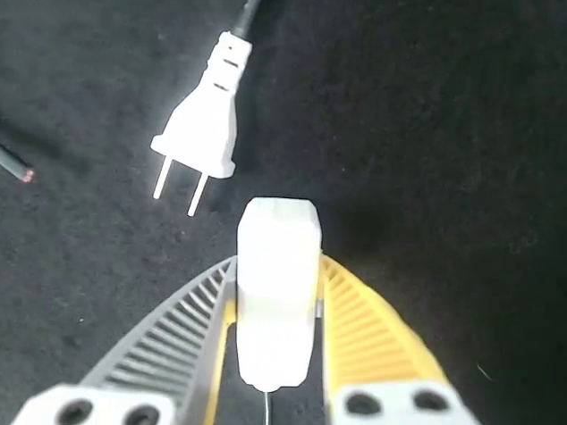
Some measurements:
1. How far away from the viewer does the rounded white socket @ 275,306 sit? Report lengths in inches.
Approximately 4.3 inches.
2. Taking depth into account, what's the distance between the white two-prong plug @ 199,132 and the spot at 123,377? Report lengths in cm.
Roughly 6.4 centimetres.
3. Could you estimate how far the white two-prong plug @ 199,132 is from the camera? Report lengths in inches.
About 4.4 inches.
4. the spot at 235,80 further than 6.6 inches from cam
no
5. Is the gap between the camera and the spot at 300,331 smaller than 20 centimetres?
yes
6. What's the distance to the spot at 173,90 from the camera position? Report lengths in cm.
Estimated at 11.9 centimetres.
